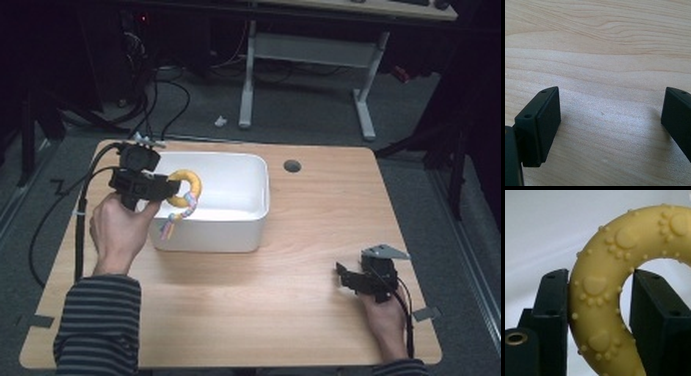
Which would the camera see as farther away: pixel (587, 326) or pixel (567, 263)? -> pixel (567, 263)
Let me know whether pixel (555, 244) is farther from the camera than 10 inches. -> yes
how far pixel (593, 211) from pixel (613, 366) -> 9.9 inches
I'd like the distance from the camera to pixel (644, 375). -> 3.6 inches
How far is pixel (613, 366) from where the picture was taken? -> 3.5 inches
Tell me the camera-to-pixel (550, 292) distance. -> 3.4 inches
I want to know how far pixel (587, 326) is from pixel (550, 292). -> 0.6 inches
